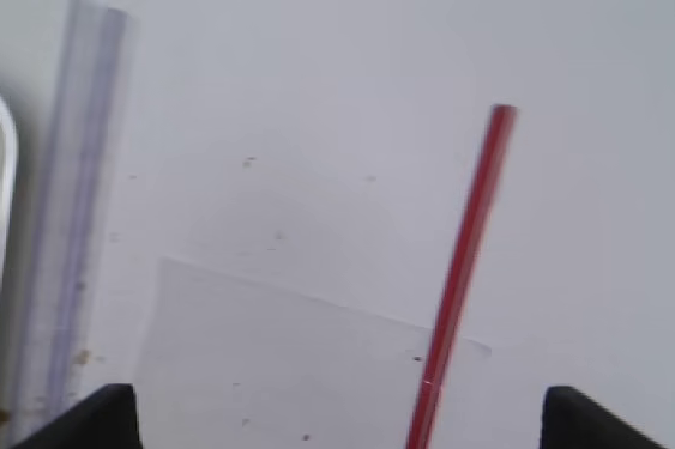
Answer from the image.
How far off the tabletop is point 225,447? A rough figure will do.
0mm
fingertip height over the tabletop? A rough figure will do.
143mm
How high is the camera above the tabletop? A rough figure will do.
253mm
